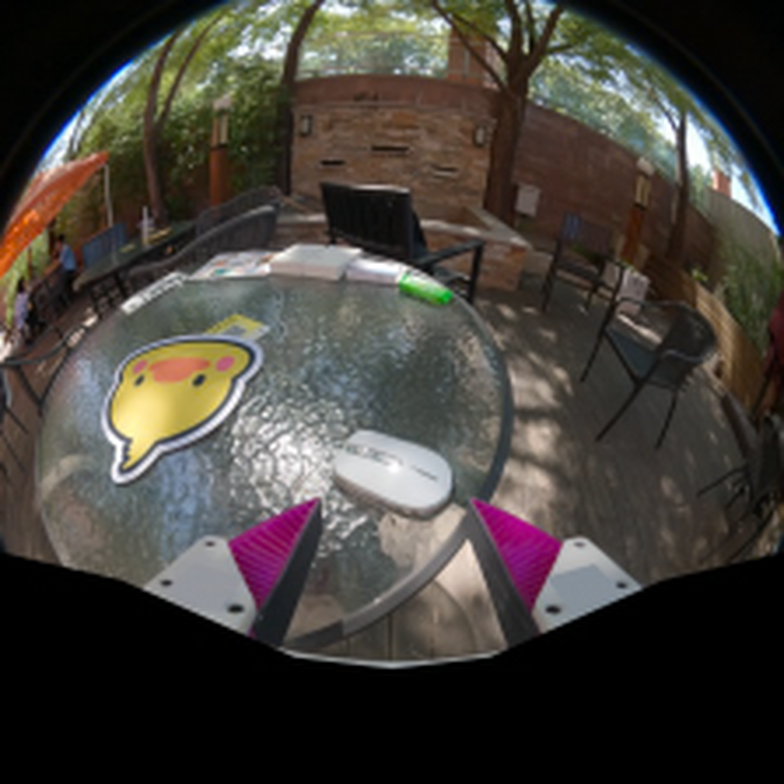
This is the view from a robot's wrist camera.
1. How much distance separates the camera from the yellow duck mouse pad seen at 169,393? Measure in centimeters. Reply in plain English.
Approximately 28.8 cm.
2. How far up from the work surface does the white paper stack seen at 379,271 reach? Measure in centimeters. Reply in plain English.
I'd say 2.2 cm.
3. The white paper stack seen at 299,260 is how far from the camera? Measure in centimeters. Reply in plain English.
Roughly 53.2 cm.
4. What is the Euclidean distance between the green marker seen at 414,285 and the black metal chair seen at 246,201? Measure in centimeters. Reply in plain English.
My estimate is 224.7 cm.
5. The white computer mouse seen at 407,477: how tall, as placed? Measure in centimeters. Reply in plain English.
Its top is 2.0 cm up.
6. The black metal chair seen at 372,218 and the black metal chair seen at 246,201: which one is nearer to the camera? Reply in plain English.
The black metal chair seen at 372,218, I think.
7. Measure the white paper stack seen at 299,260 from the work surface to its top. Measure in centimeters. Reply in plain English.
I'd say 3.1 cm.
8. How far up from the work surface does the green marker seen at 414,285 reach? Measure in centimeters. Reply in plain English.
Its top is 2.0 cm up.
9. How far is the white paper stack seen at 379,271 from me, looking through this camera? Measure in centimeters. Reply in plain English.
It's about 53.4 cm away.
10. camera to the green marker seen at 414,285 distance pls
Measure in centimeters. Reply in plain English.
Maybe 50.4 cm.
